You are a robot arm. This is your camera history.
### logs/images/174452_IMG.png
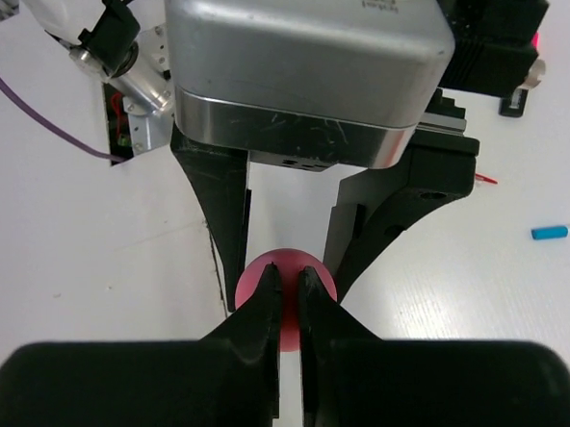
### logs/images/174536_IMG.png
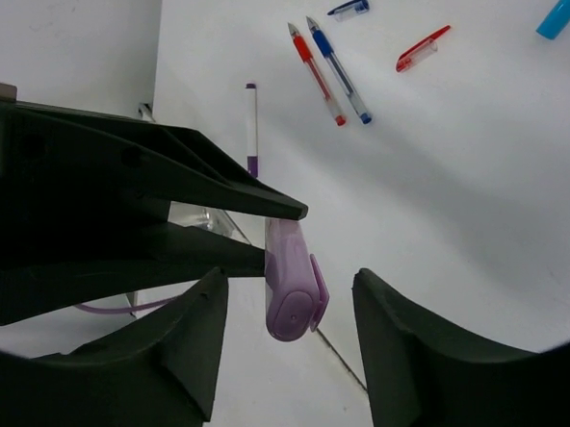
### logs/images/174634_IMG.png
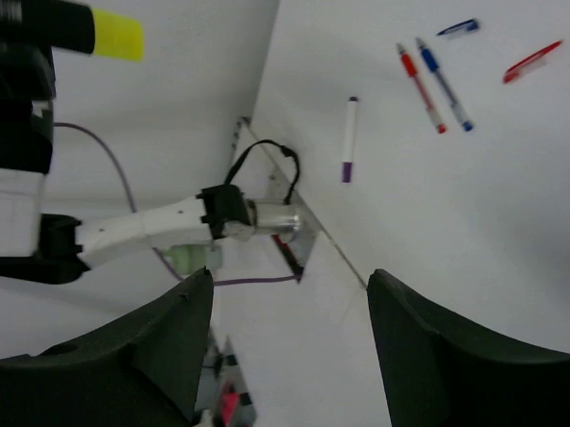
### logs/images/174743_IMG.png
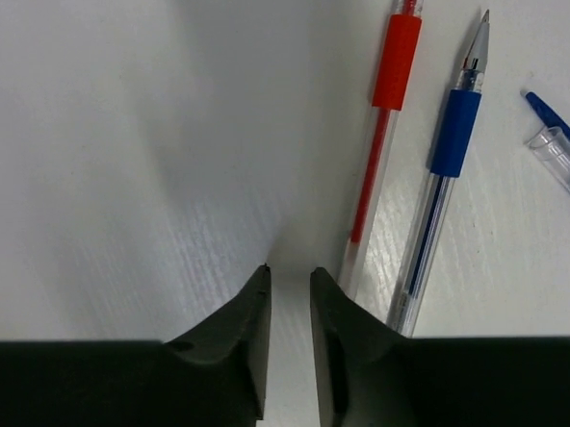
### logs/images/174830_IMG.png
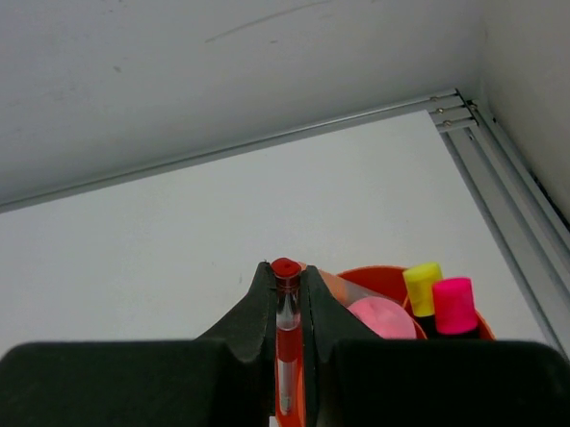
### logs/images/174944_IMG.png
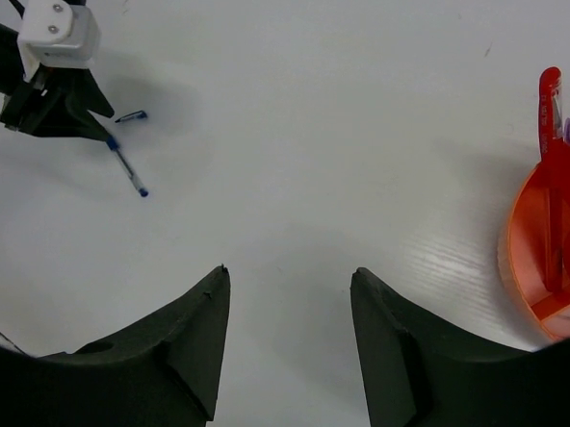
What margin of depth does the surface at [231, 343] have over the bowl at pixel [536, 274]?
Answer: 10.4 centimeters
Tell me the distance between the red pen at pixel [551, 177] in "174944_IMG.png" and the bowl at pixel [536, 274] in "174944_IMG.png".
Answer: 8.8 centimeters
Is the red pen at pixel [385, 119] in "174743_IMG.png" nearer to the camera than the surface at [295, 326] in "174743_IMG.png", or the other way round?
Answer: The red pen at pixel [385, 119] in "174743_IMG.png"
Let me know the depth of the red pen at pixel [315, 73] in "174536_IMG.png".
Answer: 39.5 centimeters
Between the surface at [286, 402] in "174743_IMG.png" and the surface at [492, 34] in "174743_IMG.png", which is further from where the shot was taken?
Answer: The surface at [286, 402] in "174743_IMG.png"
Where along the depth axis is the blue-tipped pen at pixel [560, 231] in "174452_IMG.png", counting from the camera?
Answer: 38.1 centimeters
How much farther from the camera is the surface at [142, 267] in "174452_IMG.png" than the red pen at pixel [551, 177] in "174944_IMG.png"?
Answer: 29.0 centimeters
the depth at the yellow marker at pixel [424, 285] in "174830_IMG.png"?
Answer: 25.0 centimeters
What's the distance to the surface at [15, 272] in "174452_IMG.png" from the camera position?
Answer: 55.5 centimeters
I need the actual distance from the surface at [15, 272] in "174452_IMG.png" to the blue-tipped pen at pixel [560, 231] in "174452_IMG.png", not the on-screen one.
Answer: 70.2 centimeters
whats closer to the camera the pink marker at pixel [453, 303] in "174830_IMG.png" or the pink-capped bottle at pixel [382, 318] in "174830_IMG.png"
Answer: The pink-capped bottle
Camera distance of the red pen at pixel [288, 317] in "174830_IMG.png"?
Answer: 13.7 centimeters
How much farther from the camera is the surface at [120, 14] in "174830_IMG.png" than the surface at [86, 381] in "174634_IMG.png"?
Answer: 42.1 centimeters
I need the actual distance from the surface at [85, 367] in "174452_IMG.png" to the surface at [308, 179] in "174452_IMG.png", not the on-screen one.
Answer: 44.8 centimeters
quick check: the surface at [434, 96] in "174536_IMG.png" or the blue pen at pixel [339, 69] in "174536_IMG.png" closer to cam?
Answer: The surface at [434, 96] in "174536_IMG.png"
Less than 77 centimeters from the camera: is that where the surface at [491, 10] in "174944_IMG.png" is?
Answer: Yes
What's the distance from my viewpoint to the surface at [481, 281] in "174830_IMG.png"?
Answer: 35.1 centimeters
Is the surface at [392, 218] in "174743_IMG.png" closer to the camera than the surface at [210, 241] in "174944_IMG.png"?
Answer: Yes
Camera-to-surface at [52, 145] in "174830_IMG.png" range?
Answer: 61.3 centimeters
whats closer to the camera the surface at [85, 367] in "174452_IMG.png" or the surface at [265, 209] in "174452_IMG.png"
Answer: The surface at [85, 367] in "174452_IMG.png"
